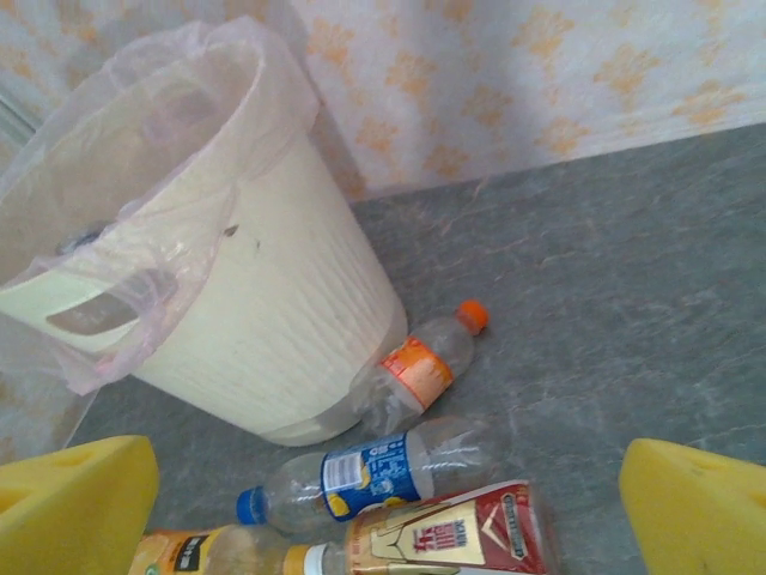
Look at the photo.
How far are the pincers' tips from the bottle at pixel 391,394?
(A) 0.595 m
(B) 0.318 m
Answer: (B) 0.318 m
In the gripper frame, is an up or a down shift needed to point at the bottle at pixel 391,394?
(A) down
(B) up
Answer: (A) down
